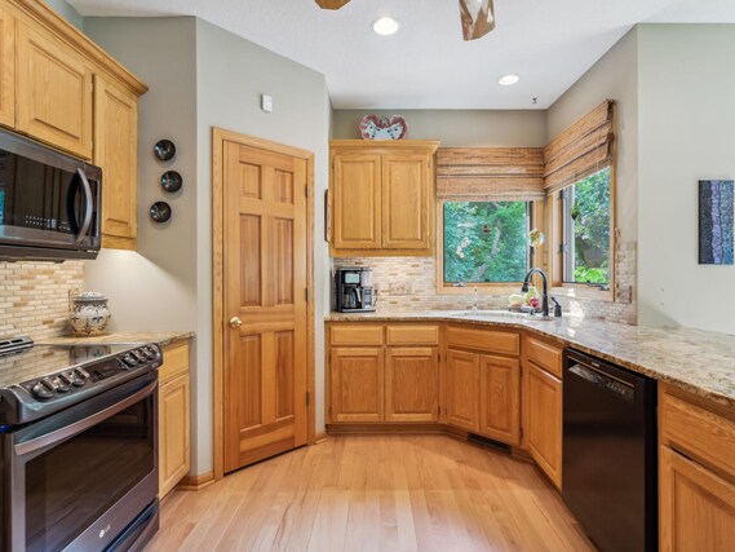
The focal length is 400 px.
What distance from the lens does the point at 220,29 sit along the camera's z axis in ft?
8.13

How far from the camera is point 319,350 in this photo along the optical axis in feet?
9.84

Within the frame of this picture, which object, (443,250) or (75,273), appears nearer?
(75,273)

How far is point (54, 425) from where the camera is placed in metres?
1.34

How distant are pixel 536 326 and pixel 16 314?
2.76 m

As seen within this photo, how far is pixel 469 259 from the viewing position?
12.2ft

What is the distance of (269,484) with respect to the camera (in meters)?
2.41

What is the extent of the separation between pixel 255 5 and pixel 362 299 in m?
2.10

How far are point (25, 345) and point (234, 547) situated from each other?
4.29 feet

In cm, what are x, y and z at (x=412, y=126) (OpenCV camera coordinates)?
(42, -138, 366)

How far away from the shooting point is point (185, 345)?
234cm

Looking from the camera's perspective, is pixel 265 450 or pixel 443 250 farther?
pixel 443 250

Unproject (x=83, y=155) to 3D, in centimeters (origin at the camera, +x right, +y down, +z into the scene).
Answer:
(-134, -57, 195)

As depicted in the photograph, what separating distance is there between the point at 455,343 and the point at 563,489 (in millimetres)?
1205

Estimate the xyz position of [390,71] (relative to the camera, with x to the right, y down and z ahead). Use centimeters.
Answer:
(18, -151, 295)

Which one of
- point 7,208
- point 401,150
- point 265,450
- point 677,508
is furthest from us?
point 401,150

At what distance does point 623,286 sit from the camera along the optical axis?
238cm

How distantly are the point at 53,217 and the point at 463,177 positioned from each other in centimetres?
295

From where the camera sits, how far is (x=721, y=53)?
222 centimetres

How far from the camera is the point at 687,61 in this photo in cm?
224

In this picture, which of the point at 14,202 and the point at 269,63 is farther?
the point at 269,63

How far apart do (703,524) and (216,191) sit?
263 cm

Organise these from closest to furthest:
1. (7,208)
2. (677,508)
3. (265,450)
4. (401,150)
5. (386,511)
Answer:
1. (677,508)
2. (7,208)
3. (386,511)
4. (265,450)
5. (401,150)
